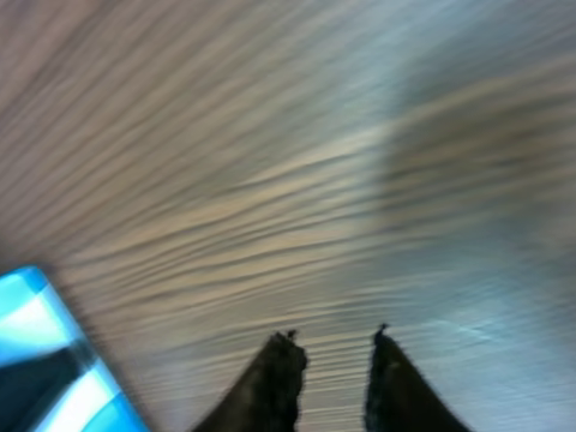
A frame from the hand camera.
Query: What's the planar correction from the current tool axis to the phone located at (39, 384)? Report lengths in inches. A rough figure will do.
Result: 7in to the left, 4in down
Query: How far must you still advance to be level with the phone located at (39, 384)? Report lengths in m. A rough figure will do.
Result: 0.09m
